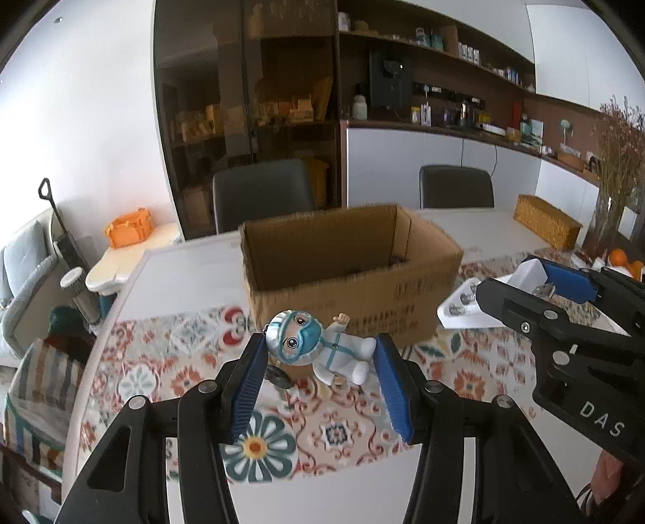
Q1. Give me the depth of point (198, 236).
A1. 122.2 cm.

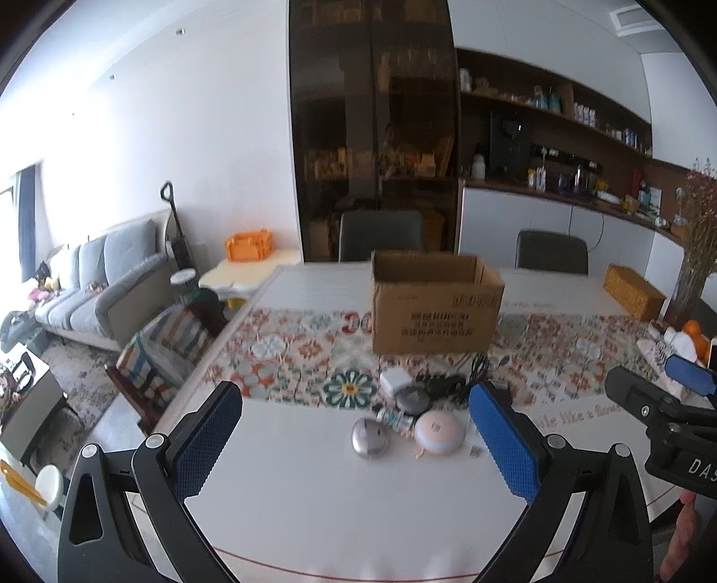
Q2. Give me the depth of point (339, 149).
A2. 125.8 cm.

